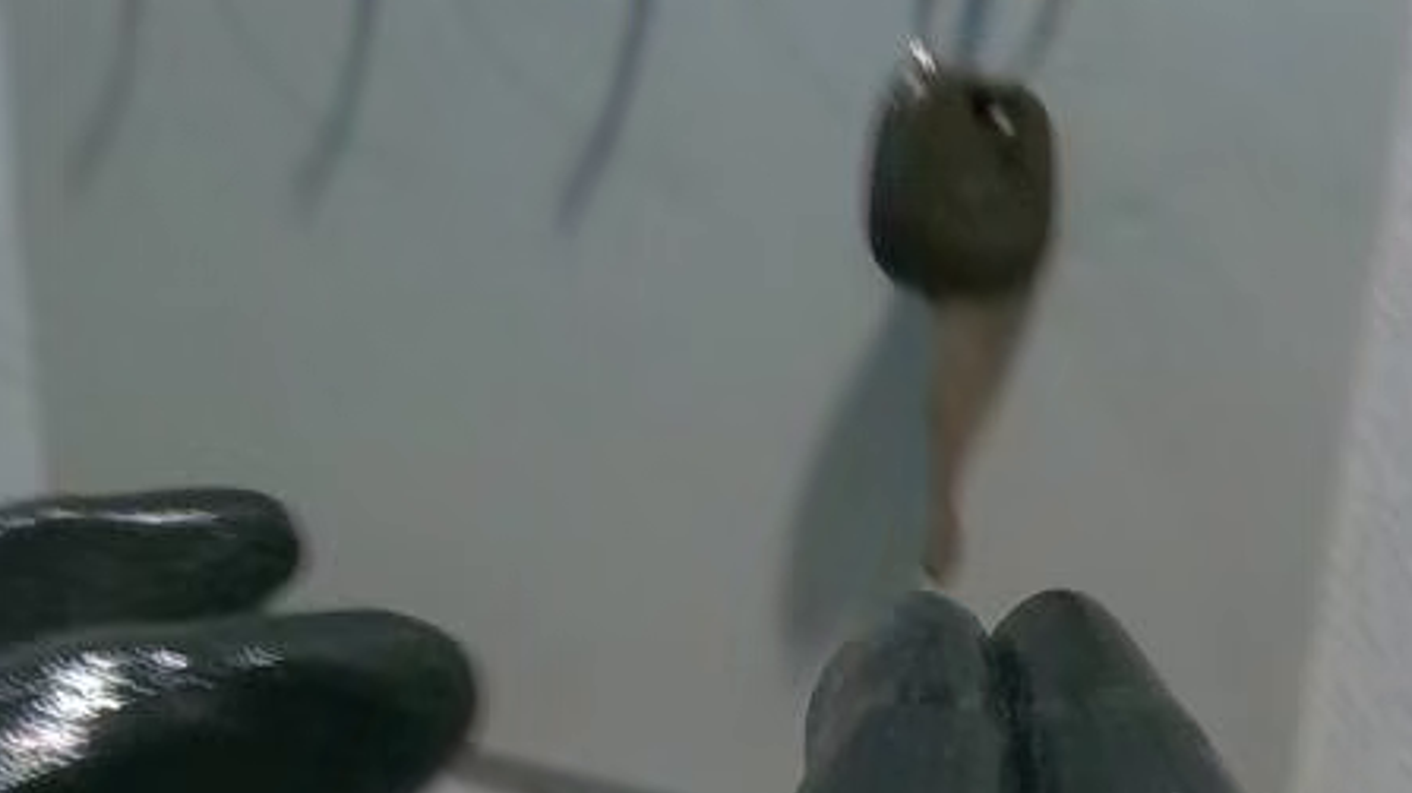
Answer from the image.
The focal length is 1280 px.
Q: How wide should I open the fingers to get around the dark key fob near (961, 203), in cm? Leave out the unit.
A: 2.6
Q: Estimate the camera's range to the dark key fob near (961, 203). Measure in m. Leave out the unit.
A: 0.175
